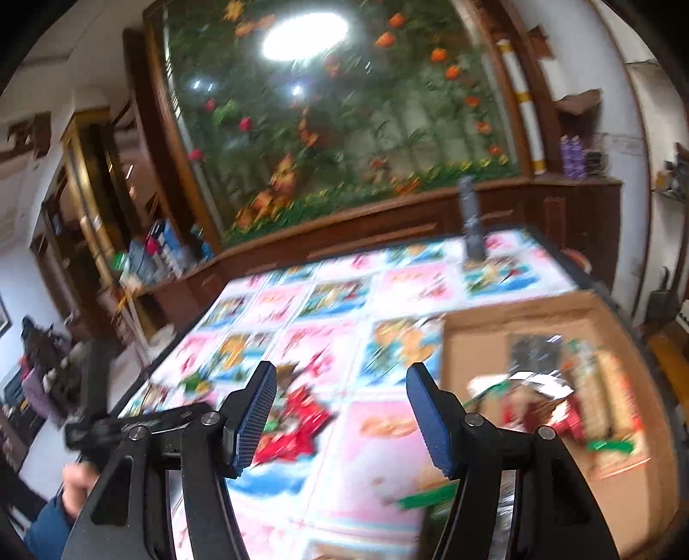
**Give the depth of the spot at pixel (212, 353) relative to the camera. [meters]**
0.446 m, roughly.

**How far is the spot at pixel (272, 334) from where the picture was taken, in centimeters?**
Depth: 44.2 cm.

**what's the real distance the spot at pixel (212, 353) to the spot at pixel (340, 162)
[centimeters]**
The distance is about 110.7 cm.

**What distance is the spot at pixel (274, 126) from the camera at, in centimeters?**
Maybe 110.6 cm.

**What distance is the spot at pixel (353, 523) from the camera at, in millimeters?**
It's about 149 mm away.

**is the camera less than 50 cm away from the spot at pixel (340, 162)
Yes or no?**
no

